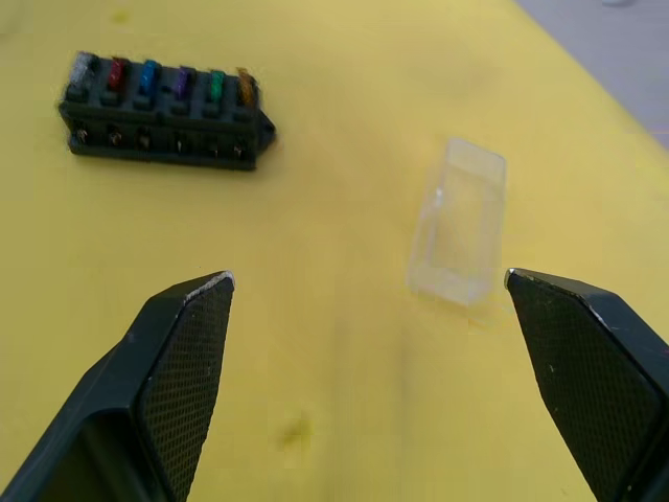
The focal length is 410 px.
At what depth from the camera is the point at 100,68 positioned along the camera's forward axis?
19.6 centimetres

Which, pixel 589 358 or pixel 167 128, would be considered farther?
pixel 167 128

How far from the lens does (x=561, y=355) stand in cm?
7.9

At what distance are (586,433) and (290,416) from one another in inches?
4.48

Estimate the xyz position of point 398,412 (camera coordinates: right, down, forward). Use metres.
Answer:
(0.026, 0.067, 0.168)

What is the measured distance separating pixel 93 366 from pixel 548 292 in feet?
0.273

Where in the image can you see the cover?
[460,222]

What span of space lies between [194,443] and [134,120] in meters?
0.169

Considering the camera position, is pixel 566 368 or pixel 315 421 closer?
pixel 566 368

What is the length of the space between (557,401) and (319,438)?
0.103m

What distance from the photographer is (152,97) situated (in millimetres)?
195

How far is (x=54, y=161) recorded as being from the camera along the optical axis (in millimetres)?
203

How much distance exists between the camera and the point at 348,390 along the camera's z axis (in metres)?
0.171

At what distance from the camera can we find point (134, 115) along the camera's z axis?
19.2 cm

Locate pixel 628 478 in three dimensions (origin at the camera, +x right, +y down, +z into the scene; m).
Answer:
(0.045, 0.035, 0.062)

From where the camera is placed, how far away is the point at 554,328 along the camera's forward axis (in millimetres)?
82

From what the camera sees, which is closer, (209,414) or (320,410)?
(209,414)

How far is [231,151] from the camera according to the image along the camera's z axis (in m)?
0.210
